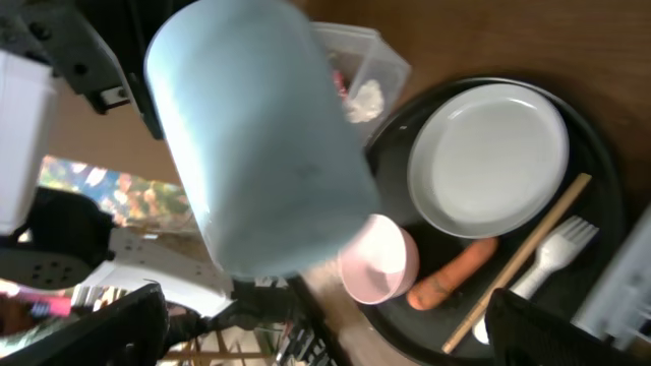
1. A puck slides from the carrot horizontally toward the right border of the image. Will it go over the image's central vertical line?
no
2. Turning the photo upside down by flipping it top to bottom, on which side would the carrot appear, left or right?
right
